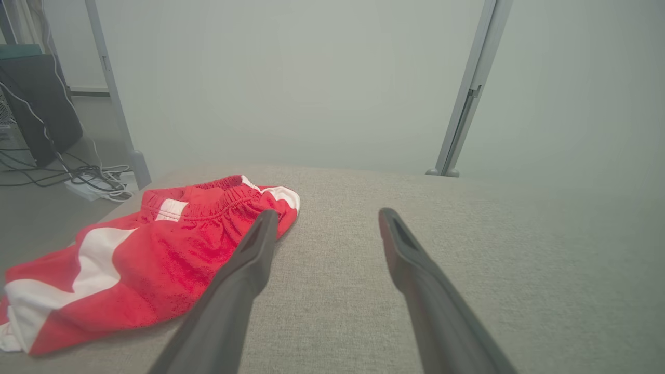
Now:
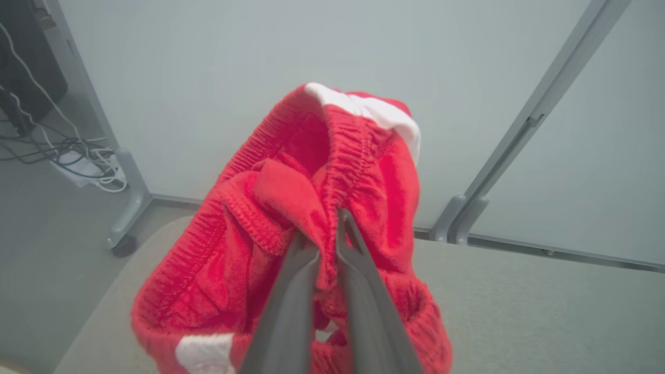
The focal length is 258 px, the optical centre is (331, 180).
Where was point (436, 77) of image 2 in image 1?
[388, 63]
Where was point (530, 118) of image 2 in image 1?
[470, 90]
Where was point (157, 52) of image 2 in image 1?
[174, 63]
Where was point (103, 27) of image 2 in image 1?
[133, 47]
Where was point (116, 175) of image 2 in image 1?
[125, 189]
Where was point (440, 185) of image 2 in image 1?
[413, 161]
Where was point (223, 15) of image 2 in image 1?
[225, 31]
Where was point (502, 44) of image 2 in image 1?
[431, 32]
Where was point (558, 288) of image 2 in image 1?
[507, 185]
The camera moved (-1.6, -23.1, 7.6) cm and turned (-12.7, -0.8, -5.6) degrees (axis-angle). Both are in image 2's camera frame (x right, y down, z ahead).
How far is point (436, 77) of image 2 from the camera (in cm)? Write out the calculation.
In image 1: (388, 63)
Lens distortion: small
With the camera's turn undone = (388, 63) rotated by (12.7, 0.8, 5.6) degrees = (416, -8)
Parallax in y = -8 - 77 = -85 px
Pixels from centre = -8 - 180 = -188 px
Depth = (focal length · move down - pixels from centre · move ahead) / parallax = (258 · (-23.1) - (-188) · 7.6) / (-85) = (-5959.8 - (-1428.8)) / (-85) = -4531 / (-85) = 53.3 cm
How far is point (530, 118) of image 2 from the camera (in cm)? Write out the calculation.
In image 1: (470, 90)
Lens distortion: small
With the camera's turn undone = (470, 90) rotated by (12.7, 0.8, 5.6) degrees = (502, 35)
Parallax in y = 35 - 118 = -83 px
Pixels from centre = 35 - 180 = -145 px
Depth = (focal length · move down - pixels from centre · move ahead) / parallax = (258 · (-23.1) - (-145) · 7.6) / (-83) = (-5959.8 - (-1102)) / (-83) = -4857.8 / (-83) = 58.5 cm
